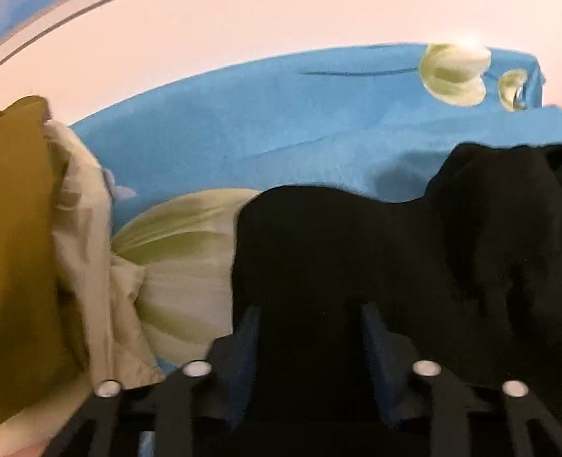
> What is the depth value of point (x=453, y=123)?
Roughly 26.3 cm
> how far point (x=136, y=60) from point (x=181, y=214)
Roughly 13.7 cm
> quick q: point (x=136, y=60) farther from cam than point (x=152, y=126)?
No
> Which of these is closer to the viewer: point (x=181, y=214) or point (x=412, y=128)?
Point (x=181, y=214)
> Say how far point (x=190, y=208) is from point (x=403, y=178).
Roughly 15.2 cm
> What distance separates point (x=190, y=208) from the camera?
Roughly 20.2 cm
